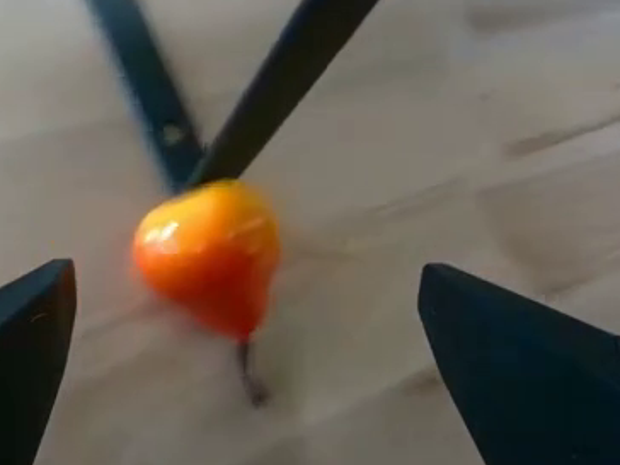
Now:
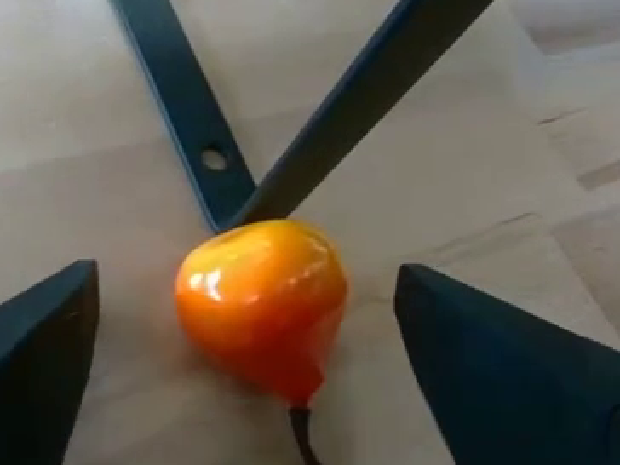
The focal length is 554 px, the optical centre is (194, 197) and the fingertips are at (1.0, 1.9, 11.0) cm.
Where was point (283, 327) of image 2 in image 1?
[225, 273]
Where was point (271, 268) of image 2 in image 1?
[214, 223]
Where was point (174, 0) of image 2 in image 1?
out of view
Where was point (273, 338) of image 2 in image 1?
[217, 282]
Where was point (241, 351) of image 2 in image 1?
[191, 294]
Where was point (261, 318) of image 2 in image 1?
[207, 266]
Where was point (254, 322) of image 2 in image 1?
[201, 270]
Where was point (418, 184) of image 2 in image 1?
[358, 153]
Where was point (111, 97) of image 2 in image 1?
[84, 78]
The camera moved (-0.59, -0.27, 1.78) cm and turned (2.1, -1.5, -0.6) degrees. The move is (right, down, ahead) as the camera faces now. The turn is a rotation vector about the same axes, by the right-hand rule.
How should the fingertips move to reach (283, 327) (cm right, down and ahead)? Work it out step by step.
In image 1: (225, 273)
Lens distortion: small
Without the rotation = (225, 273) rotated by (-2.1, 1.5, 0.6) degrees = (239, 294)
Shift in x = 239 − 283 = -44 px
Pixels from centre = 239 − 194 = 45 px
Depth = (focal length × move right − pixels from centre × move ahead) / shift = (554 × (-0.59) − 45 × 1.78) / (-44) = (-326.86 − 80.1) / (-44) = -406.96 / (-44) = 9.2 cm
Right of the camera = (x − centre x) × depth / focal length = (283 − 194) × 9.2 / 554 = 1.5 cm
Down from the camera = (y − centre y) × depth / focal length = (327 − 197) × 9.2 / 554 = 2.2 cm
From the fingertips = (right, down, depth) − fingertips = (1.5, 2.2, 9.2) − (1.0, 1.9, 11.0) = (0.5, 0.3, -1.8) cm
Between the fingers? yes
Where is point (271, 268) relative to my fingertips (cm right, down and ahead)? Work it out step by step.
In image 1: (214, 223)
Lens distortion: small
Without the rotation = (214, 223) rotated by (-2.1, 1.5, 0.6) degrees = (228, 244)
Shift in x = 228 − 271 = -43 px
Pixels from centre = 228 − 194 = 34 px
Depth = (focal length × move right − pixels from centre × move ahead) / shift = (554 × (-0.59) − 34 × 1.78) / (-43) = (-326.86 − 60.52) / (-43) = -387.38 / (-43) = 9.0 cm
Right of the camera = (x − centre x) × depth / focal length = (271 − 194) × 9.0 / 554 = 1.3 cm
Down from the camera = (y − centre y) × depth / focal length = (268 − 197) × 9.0 / 554 = 1.2 cm
From the fingertips = (right, down, depth) − fingertips = (1.3, 1.2, 9.0) − (1.0, 1.9, 11.0) = (0.3, -0.7, -2.0) cm
Between the fingers? maybe
